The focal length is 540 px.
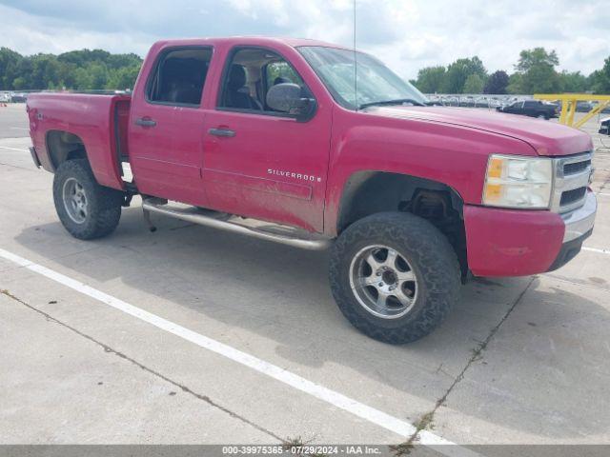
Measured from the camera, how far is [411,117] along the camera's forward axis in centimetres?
356

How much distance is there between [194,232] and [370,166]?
127 inches

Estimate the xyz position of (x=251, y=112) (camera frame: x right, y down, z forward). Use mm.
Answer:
(-429, -924, 4285)

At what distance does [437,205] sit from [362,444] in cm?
194

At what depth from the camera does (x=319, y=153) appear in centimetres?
382

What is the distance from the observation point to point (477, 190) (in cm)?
323

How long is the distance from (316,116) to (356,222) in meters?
0.81

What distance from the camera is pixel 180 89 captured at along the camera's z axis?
5141 mm

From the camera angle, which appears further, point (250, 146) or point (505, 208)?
point (250, 146)

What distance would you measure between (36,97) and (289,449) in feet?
16.7

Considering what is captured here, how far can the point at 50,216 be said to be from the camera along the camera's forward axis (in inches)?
272

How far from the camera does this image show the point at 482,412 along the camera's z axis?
2971mm

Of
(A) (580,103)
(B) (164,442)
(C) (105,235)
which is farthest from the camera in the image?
(A) (580,103)

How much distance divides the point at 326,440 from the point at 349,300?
1251mm

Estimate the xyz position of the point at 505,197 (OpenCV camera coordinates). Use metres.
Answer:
(1.20, -0.18, 3.20)

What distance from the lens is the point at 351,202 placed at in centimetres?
396

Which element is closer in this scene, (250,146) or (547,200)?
(547,200)

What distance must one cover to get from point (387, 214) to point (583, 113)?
53.9 m

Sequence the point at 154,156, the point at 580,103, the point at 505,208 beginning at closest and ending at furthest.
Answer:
the point at 505,208
the point at 154,156
the point at 580,103

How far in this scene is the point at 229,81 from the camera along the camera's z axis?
15.0ft

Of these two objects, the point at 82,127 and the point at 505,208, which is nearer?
the point at 505,208

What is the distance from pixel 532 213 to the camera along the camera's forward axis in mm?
3195

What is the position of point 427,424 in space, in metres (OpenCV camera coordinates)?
(0.65, 1.04, 2.85)
